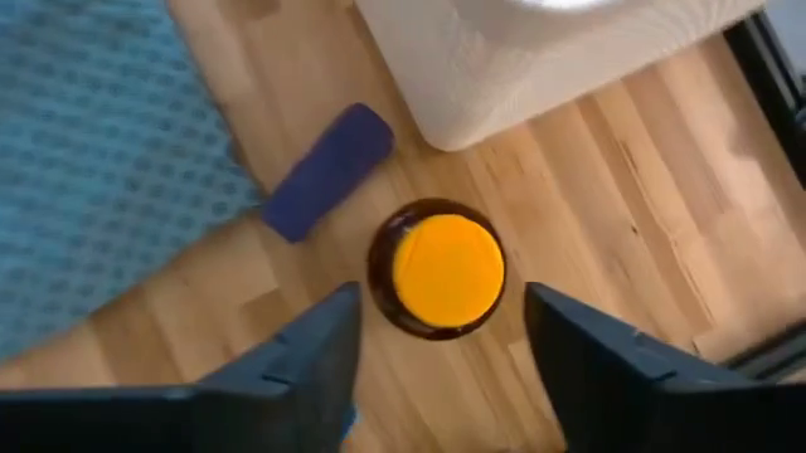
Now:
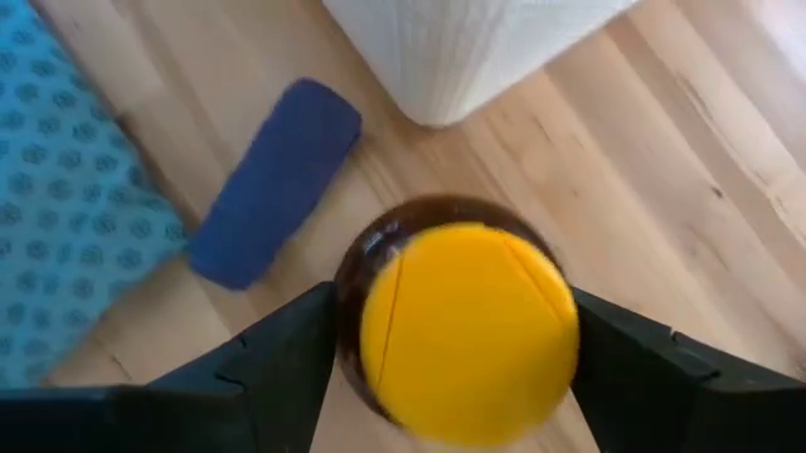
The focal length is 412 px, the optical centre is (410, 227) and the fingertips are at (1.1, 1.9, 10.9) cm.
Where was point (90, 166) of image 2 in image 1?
[200, 139]
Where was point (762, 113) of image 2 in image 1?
[675, 181]
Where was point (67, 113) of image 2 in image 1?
[190, 100]
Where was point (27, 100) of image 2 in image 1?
[164, 86]
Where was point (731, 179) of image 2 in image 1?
[645, 222]
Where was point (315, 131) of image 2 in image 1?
[363, 142]
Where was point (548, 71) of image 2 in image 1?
[529, 124]
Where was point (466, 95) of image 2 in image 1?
[472, 132]
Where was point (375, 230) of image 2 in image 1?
[397, 216]
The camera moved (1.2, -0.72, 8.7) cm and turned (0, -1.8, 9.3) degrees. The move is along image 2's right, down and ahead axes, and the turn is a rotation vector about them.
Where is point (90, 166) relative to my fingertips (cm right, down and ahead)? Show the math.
In image 1: (200, 139)
Lens distortion: small
With the camera's turn undone = (200, 139) rotated by (0, 1.8, -9.3) degrees = (205, 174)
Shift in x = 205 − 90 = 115 px
Pixels from centre = 205 − 410 = -205 px
Depth = (focal length × move right − pixels from centre × move ahead) ÷ shift = (412 × 1.2 − (-205) × 8.7) ÷ 115 = (494.4 − (-1783.5)) ÷ 115 = 2277.9 ÷ 115 = 19.8 cm
Right of the camera ≈ -15.7 cm
Down from the camera ≈ -2.9 cm
Offset = (right, down, depth) − fingertips = (-15.7, -2.9, 19.8) − (1.1, 1.9, 10.9) = (-16.8, -4.8, 8.9) cm
If I closed now, would that point be between the fingertips? no
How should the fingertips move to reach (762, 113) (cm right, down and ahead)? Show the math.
In image 1: (675, 181)
Lens distortion: small
With the camera's turn undone = (675, 181) rotated by (0, 1.8, -9.3) degrees = (682, 136)
Shift in x = 682 − 762 = -80 px
Pixels from centre = 682 − 410 = 272 px
Depth = (focal length × move right − pixels from centre × move ahead) ÷ shift = (412 × 1.2 − 272 × 8.7) ÷ (-80) = (494.4 − 2366.4) ÷ (-80) = -1872 ÷ (-80) = 23.4 cm
Right of the camera ≈ 20.2 cm
Down from the camera ≈ -6.6 cm
Offset = (right, down, depth) − fingertips = (20.2, -6.6, 23.4) − (1.1, 1.9, 10.9) = (19.1, -8.5, 12.5) cm
If I closed now, would that point be between the fingertips? no
